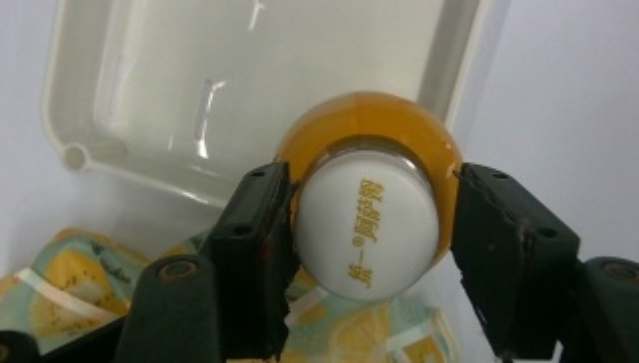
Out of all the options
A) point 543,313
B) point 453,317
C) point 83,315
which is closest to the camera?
point 543,313

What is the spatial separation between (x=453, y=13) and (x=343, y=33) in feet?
0.20

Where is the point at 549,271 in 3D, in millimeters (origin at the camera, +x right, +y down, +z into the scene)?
(39, 15, 72)

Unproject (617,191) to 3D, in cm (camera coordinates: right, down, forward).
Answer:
(16.7, 0.6, 23.6)

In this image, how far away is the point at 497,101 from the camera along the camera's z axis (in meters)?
0.24

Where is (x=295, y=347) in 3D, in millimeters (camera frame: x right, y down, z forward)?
(-11, 75, 196)

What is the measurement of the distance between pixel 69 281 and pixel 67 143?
0.07m

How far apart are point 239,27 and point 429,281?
7.26 inches

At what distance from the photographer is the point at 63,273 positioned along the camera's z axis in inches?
8.83

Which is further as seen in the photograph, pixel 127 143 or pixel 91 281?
pixel 127 143

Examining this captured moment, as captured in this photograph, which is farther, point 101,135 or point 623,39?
point 101,135

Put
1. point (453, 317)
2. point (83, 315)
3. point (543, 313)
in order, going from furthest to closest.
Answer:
point (453, 317) > point (83, 315) > point (543, 313)

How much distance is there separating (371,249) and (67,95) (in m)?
0.22

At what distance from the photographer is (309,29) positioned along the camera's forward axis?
243 mm

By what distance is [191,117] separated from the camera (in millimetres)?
258

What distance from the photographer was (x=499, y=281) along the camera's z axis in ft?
0.26

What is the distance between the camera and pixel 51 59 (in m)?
0.23

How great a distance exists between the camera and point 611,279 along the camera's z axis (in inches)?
2.59

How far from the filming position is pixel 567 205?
9.46 inches

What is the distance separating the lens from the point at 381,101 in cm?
11.6

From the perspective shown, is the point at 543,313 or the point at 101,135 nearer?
the point at 543,313

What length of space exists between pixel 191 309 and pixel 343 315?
155mm

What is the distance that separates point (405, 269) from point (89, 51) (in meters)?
0.23
